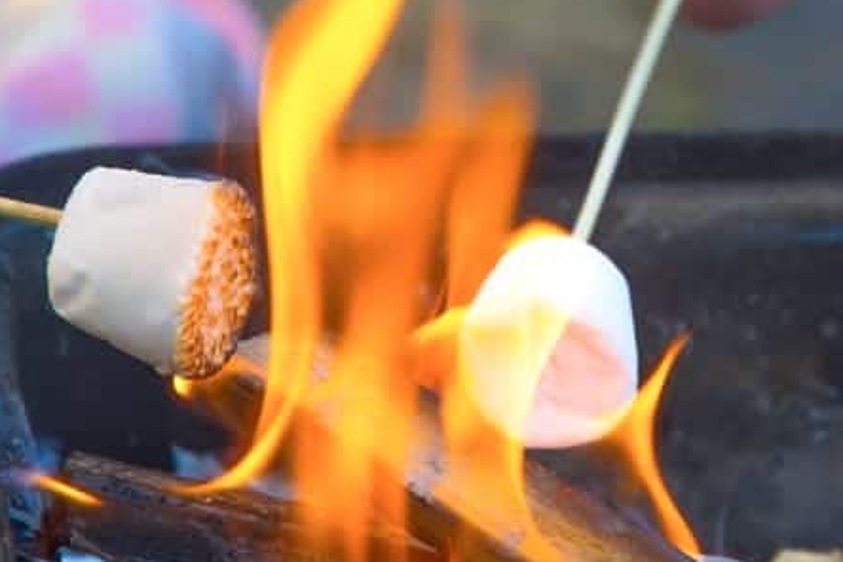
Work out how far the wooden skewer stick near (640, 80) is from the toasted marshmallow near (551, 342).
I get 3.1 inches.

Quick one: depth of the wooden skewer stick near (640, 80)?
Its depth is about 28.2 inches.

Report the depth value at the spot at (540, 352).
The spot at (540, 352) sits about 25.7 inches away.

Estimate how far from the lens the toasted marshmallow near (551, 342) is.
About 25.7 inches from the camera.

